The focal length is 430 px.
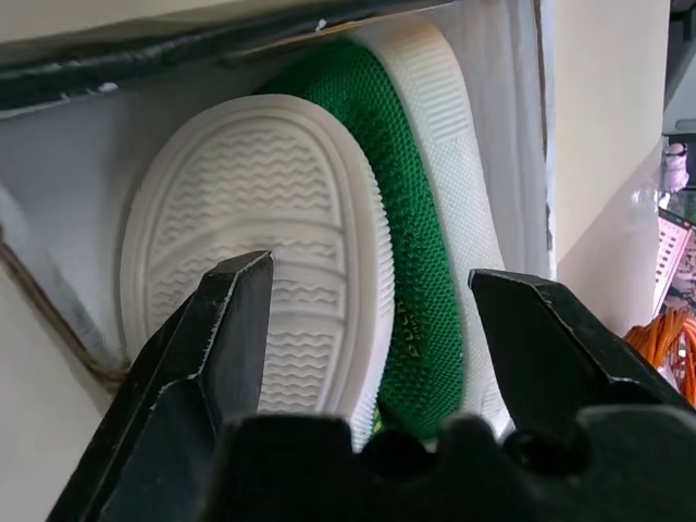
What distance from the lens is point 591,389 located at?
63 millimetres

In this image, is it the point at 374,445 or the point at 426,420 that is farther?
the point at 426,420

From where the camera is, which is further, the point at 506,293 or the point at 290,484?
the point at 506,293

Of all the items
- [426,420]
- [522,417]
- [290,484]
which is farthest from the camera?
[426,420]

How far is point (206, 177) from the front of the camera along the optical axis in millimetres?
106

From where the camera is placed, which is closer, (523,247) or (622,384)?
(622,384)

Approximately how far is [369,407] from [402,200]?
0.166ft

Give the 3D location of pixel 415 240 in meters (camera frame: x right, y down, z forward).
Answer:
(0.018, -0.005, 0.105)

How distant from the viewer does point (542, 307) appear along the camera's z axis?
74 mm

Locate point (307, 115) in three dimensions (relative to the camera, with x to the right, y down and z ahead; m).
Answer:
(-0.008, -0.034, 0.100)

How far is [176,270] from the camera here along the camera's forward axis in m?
0.111

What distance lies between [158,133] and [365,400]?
8.6cm

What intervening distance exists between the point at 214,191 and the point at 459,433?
79 mm

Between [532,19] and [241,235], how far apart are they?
0.307 feet

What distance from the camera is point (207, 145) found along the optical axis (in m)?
0.106

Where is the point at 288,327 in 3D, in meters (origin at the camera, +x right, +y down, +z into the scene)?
(-0.013, 0.016, 0.104)

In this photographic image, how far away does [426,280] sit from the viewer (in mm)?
108

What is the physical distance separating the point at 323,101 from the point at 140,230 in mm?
58

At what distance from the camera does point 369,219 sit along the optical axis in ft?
0.311

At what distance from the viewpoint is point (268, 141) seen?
0.331 feet

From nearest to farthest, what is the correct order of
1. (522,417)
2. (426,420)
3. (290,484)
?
(290,484), (522,417), (426,420)

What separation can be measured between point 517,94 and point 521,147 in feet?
0.049

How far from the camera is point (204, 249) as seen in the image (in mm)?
108
